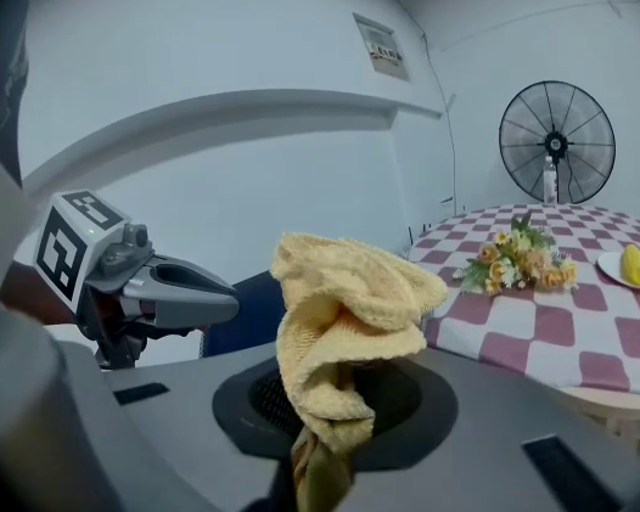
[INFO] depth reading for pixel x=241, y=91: 55.7 centimeters
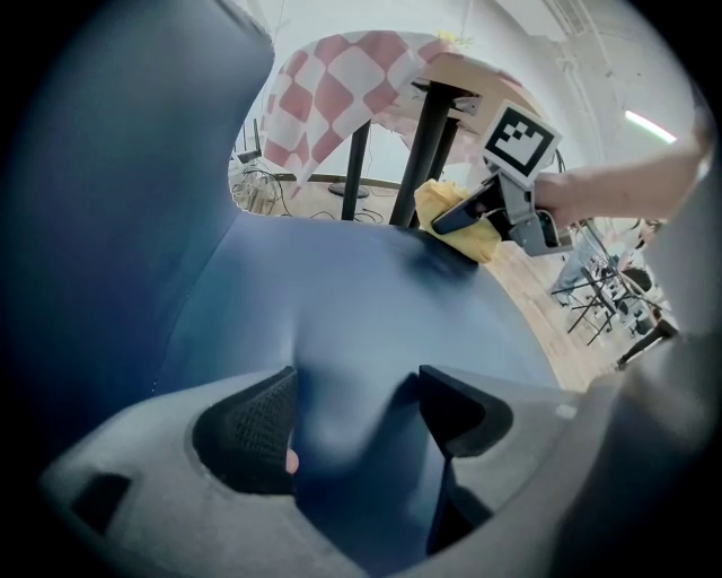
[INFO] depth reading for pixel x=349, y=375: 10.8 centimeters
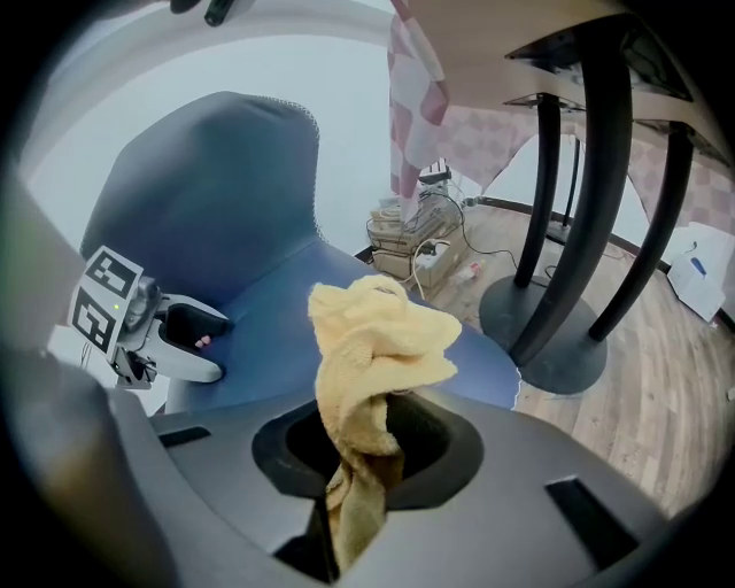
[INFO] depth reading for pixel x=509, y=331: 53.8 centimeters
